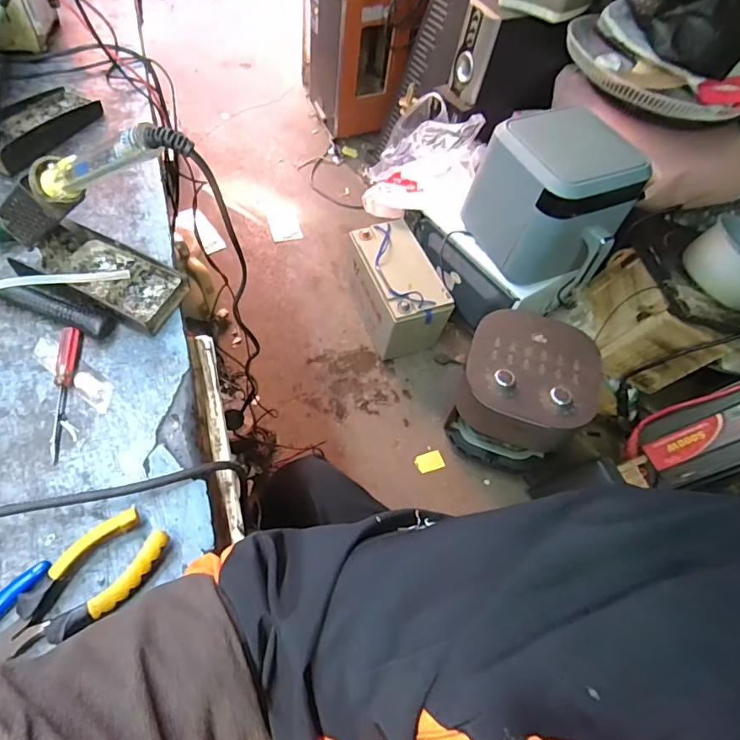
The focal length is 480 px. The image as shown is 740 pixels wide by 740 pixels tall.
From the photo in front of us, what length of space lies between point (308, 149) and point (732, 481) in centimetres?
173.1

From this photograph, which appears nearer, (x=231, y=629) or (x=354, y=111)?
(x=231, y=629)

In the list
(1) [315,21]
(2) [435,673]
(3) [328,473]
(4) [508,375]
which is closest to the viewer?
(2) [435,673]

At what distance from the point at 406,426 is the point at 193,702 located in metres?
1.14

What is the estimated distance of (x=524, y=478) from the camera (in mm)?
1281

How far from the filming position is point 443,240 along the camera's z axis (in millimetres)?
1334

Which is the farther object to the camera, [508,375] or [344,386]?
[344,386]

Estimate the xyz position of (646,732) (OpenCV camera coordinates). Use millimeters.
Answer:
(71, 94, 146)

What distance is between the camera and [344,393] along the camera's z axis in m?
1.35

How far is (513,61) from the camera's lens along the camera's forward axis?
1260 mm

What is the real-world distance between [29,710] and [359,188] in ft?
5.85

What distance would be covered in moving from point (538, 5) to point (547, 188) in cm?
53.2

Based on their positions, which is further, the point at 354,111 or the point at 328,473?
the point at 354,111

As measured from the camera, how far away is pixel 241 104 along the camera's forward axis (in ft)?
6.44

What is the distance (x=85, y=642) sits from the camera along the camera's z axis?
0.677 feet

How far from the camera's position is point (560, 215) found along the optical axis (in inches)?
42.66

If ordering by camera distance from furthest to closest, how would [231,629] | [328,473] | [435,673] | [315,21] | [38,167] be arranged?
[315,21] → [328,473] → [38,167] → [231,629] → [435,673]

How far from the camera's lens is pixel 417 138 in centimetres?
137.9

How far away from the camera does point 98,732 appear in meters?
0.17

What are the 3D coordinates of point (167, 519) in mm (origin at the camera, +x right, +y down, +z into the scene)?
(-158, 113, 363)

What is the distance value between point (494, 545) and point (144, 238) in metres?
0.47

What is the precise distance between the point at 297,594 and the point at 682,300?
3.726 ft

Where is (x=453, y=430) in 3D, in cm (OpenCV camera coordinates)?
(20.2, 14.5, 127.1)
